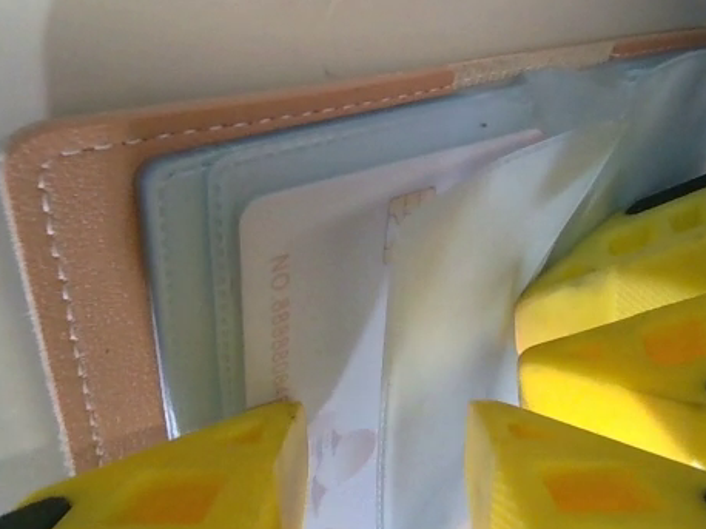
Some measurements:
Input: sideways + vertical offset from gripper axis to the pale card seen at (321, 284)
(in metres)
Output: 0.009m left, 0.023m up
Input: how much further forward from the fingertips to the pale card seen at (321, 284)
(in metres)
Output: ~0.006m
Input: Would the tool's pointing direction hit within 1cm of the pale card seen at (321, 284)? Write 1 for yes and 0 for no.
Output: 0
